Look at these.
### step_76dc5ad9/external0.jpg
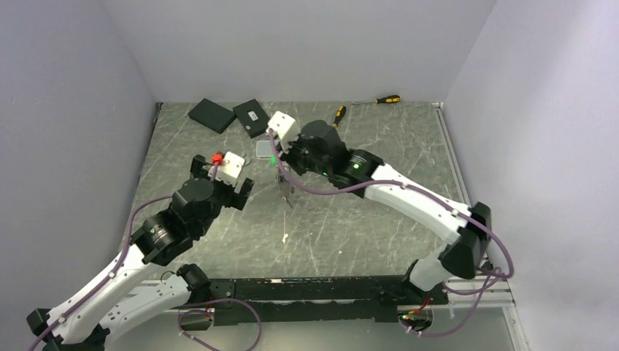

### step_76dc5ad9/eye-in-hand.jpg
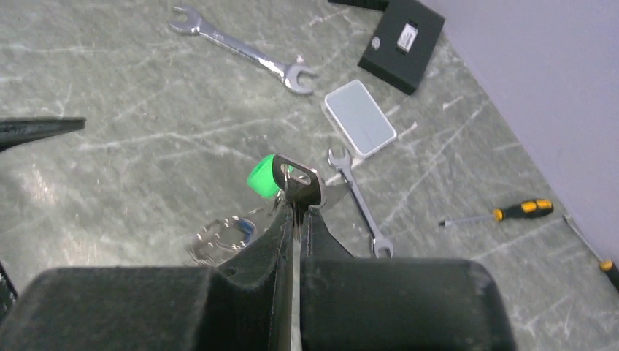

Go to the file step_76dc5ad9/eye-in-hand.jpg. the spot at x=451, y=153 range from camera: 0.509 m
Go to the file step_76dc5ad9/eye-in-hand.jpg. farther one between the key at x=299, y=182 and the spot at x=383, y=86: the spot at x=383, y=86
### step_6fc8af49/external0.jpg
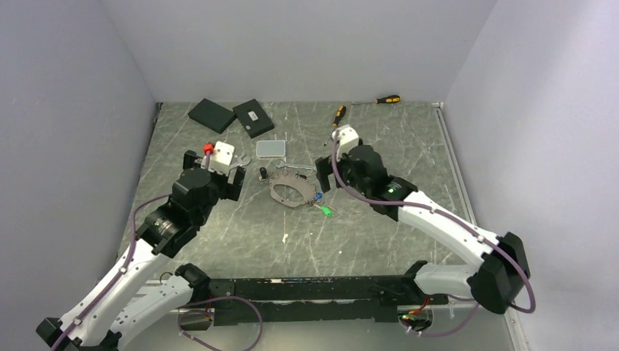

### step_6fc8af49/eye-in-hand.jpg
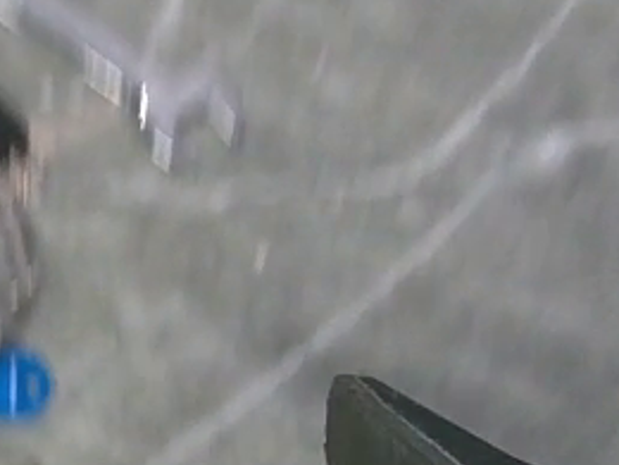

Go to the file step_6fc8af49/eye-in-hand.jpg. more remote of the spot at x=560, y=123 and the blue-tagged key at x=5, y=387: the spot at x=560, y=123
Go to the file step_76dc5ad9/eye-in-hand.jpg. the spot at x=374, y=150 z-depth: 0.454 m
